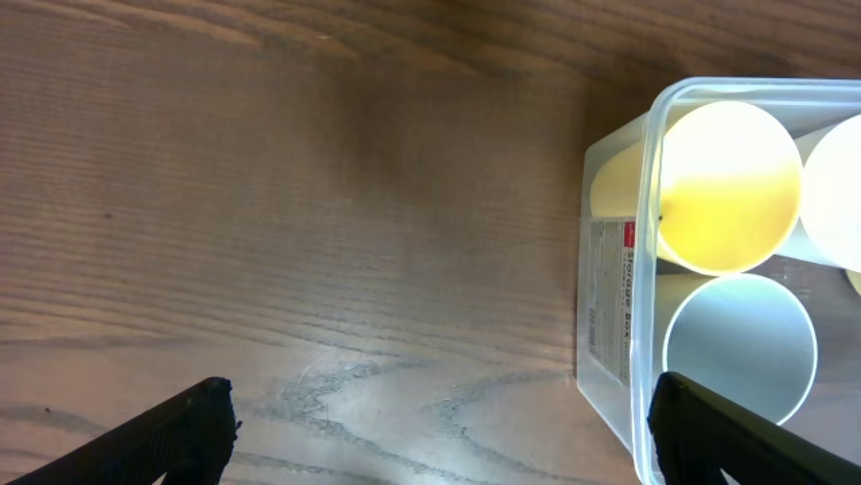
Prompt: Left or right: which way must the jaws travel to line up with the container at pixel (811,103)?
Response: It's right for the container at pixel (811,103).

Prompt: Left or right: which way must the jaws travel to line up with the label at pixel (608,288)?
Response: It's right for the label at pixel (608,288).

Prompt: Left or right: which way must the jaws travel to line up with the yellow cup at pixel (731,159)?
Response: It's right for the yellow cup at pixel (731,159).

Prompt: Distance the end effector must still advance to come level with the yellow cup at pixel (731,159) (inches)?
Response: Approximately 5.7 in.

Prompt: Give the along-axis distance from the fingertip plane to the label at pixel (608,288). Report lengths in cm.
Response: Close to 12.8 cm.

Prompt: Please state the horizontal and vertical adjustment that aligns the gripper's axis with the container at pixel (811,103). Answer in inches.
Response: Shift 6.8 in right and 1.7 in up.

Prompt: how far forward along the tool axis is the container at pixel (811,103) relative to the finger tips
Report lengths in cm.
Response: I'd say 13.5 cm.

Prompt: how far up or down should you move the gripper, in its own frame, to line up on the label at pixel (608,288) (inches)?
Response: It's 2.0 in down.

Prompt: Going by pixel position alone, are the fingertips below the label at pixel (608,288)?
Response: Yes.

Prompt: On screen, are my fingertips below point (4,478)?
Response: No.

